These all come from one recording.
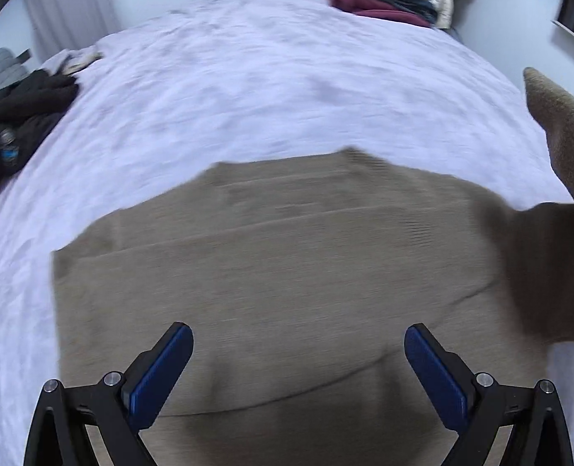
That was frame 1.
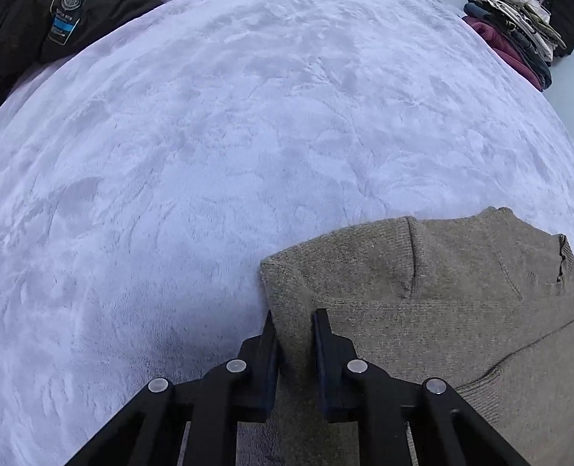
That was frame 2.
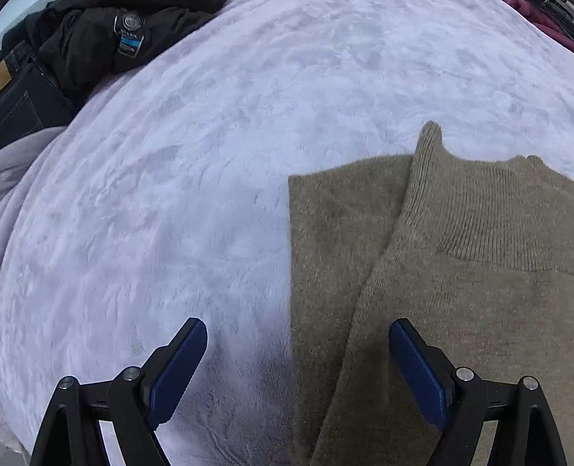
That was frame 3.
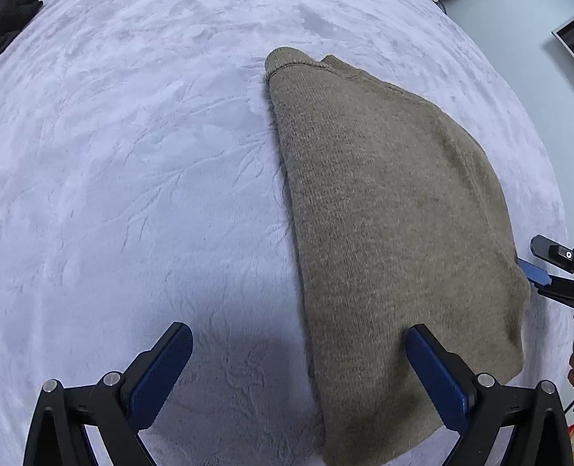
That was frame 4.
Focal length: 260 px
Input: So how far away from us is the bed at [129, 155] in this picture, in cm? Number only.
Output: 14.7
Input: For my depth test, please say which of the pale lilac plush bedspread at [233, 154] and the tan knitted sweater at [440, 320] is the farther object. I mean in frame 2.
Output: pale lilac plush bedspread
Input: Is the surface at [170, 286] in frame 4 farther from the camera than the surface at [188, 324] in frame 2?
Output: yes
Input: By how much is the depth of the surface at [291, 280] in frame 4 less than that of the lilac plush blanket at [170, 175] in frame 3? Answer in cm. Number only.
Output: 4.2
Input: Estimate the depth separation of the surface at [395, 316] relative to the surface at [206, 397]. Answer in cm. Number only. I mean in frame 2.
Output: 5.7
